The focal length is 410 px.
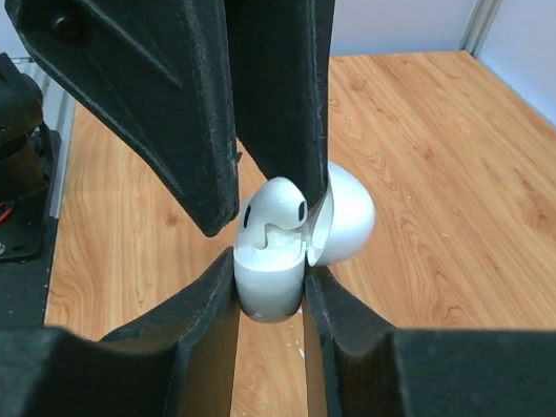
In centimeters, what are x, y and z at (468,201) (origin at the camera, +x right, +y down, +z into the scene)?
(23.7, -0.9, 50.0)

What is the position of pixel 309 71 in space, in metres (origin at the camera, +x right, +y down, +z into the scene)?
(0.009, -0.039, 0.117)

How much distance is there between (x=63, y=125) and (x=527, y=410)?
60.9cm

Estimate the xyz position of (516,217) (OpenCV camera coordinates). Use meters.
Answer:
(0.290, 0.011, 0.485)

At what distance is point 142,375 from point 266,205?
72mm

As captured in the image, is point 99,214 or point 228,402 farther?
point 99,214

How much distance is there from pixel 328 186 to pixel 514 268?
40.1 centimetres

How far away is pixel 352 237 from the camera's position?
115mm

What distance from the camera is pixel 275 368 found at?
1.125 feet

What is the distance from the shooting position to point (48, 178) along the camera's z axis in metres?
0.462

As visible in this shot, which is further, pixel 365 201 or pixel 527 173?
pixel 527 173

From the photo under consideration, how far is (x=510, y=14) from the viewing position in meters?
0.723

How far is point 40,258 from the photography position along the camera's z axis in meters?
0.400

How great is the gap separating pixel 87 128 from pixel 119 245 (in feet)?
0.687

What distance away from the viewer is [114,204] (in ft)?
1.495

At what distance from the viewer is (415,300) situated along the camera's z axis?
1.300 feet

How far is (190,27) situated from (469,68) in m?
0.792

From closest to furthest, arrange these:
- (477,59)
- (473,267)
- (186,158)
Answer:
1. (186,158)
2. (473,267)
3. (477,59)

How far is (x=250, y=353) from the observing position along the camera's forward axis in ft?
1.149

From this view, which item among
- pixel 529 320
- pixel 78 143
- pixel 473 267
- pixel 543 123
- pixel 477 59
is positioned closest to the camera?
pixel 529 320

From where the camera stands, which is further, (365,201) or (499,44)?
(499,44)

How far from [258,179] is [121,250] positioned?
17.6cm

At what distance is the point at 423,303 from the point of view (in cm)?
39.5
